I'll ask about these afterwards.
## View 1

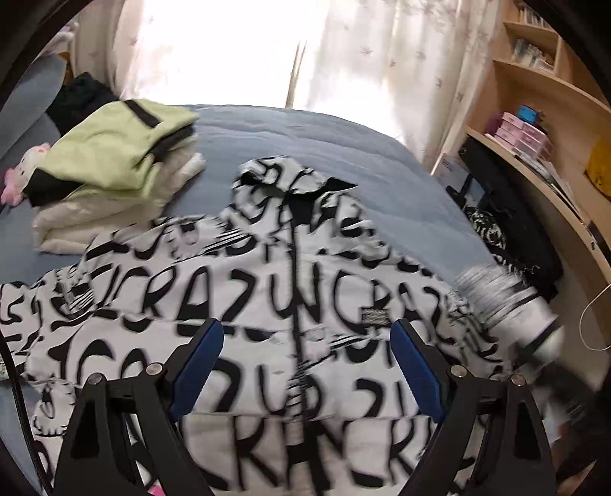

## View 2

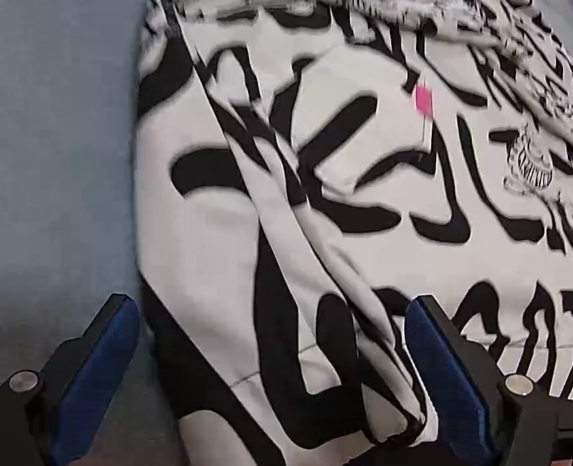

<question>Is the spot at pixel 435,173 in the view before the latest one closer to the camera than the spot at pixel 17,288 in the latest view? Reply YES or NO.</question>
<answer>NO</answer>
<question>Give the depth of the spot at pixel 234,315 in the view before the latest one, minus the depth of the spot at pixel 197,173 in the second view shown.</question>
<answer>5.2 in</answer>
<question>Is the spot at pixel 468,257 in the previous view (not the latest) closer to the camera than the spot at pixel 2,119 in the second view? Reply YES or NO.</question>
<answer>NO</answer>
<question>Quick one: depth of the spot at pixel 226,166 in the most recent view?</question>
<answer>5.3 in</answer>
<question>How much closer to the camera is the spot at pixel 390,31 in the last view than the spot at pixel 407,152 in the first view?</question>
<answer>23.5 in</answer>
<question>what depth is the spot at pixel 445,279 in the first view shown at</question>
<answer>15.1 in</answer>
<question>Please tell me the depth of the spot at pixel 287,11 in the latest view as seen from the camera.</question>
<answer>8.5 in</answer>
